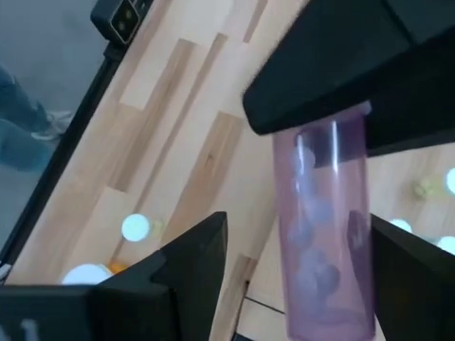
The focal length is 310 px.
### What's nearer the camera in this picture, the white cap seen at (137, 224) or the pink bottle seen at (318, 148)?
The pink bottle.

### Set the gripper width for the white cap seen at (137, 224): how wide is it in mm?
28 mm.

